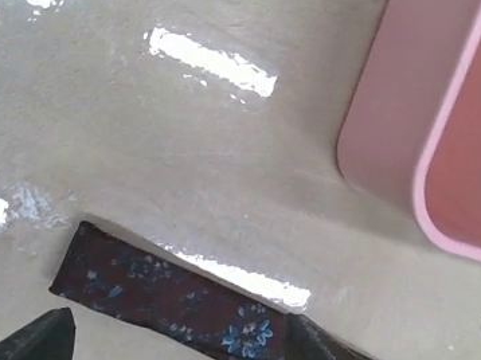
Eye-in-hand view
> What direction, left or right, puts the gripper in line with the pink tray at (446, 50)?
My answer: right.
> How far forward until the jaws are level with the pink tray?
The pink tray: 0.090 meters.
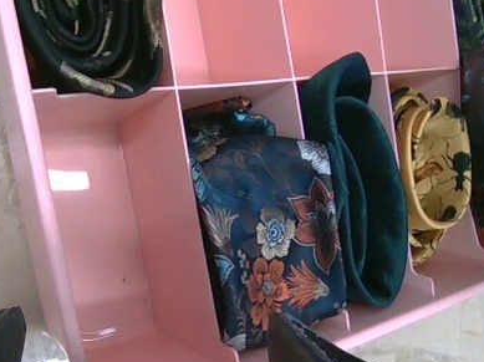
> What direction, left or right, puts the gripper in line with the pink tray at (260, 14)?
My answer: right.
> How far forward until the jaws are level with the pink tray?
The pink tray: 0.164 meters.
